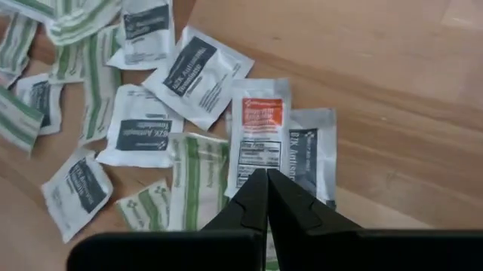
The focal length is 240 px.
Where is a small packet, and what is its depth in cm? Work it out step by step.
Pixel: (145, 120)
Edges: (133, 166), (154, 96)
Size in pixels = sqrt((154 - 133)^2 + (166 - 96)^2) = 73 px
Real size ≈ 4.5 cm
Depth = focal length * real size / size in pixels = 240 * 4.5 / 73 = 14.8 cm
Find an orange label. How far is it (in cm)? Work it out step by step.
Pixel: (262, 109)
Edges: (243, 111), (282, 111)
Size in pixels = 282 - 243 = 39 px
Real size ≈ 2.1 cm
Depth = focal length * real size / size in pixels = 240 * 2.1 / 39 = 12.9 cm
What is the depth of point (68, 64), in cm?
18.5
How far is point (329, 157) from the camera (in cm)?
11.2
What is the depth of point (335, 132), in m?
0.115
